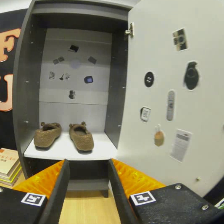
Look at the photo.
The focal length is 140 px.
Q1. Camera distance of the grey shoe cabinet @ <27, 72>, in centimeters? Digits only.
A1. 38

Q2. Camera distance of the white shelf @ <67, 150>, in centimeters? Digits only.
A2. 46

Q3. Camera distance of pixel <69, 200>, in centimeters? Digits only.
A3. 48

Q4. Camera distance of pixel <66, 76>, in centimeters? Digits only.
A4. 61

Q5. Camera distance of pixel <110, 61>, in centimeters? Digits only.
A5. 64

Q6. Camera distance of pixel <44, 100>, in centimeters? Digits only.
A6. 60

